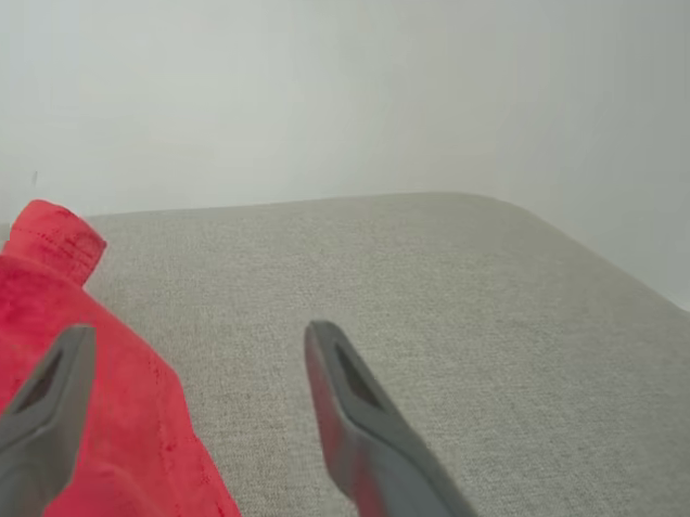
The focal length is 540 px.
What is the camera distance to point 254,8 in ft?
1.878

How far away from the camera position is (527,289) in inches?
14.56

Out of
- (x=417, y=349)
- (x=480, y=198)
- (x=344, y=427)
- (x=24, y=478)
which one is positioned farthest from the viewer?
(x=480, y=198)

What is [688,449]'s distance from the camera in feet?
0.815

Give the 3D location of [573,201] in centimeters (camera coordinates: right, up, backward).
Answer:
(28.2, 6.9, -76.7)

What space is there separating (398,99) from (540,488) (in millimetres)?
509

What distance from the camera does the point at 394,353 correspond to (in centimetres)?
28.6

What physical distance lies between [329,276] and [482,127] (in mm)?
410

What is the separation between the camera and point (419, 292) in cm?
34.9

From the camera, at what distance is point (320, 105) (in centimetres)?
62.9

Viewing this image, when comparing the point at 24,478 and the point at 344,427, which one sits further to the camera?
the point at 344,427

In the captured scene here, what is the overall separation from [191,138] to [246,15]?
0.136 m

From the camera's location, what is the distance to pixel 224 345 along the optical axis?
273 millimetres

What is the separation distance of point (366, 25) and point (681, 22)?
36.0 centimetres

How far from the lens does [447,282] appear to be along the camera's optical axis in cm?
36.4

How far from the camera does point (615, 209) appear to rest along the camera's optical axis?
79.1 centimetres

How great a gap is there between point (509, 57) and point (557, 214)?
0.213 meters

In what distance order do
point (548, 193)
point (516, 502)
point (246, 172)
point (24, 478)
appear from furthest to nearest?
point (548, 193) > point (246, 172) > point (516, 502) > point (24, 478)

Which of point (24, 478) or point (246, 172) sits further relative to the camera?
point (246, 172)

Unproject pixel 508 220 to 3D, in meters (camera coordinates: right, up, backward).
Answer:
(0.136, 0.031, -0.508)

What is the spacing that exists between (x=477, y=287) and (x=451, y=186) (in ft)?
1.206

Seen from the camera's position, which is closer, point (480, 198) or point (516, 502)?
point (516, 502)

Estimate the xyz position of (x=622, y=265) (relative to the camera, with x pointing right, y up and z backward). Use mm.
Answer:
(373, -14, -834)
